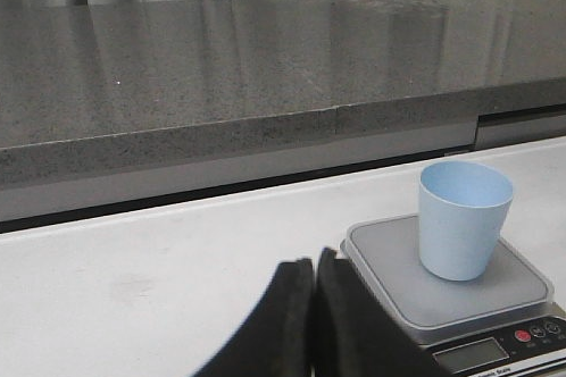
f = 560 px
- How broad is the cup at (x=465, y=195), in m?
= 0.066
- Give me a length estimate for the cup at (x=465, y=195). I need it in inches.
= 4.0
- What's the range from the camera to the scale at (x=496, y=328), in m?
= 0.448
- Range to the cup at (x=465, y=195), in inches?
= 19.3
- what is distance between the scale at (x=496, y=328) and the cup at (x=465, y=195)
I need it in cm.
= 11.3
